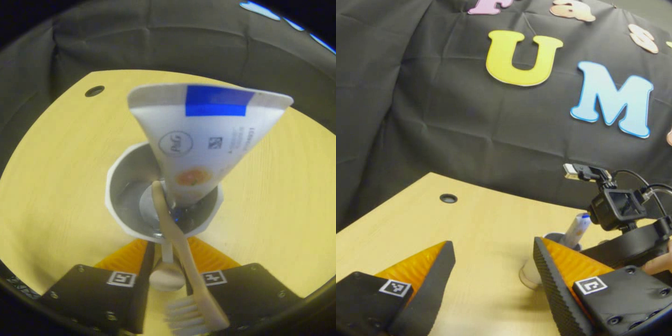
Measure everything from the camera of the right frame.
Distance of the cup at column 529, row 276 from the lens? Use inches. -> Looks like 12.2 inches.
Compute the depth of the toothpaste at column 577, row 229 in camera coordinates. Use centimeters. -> The depth is 29.5 centimeters.
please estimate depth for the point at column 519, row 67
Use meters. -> I'd estimate 0.720 meters.
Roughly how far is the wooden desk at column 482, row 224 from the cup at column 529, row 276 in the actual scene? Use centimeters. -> Looks like 24.0 centimeters.
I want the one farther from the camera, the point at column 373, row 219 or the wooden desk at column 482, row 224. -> The wooden desk at column 482, row 224 is more distant.
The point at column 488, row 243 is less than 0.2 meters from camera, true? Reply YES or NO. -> NO.
